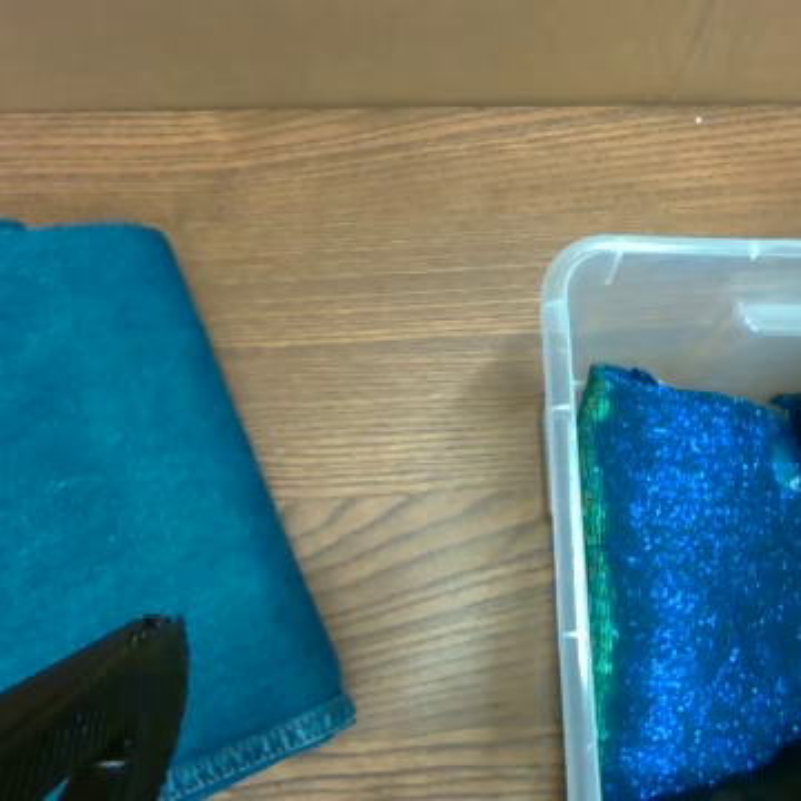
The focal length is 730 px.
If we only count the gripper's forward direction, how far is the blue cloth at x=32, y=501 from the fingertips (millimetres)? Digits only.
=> 195
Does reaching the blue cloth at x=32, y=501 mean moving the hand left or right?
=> left
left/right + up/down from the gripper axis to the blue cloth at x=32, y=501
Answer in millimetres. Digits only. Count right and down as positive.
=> [-208, 107]
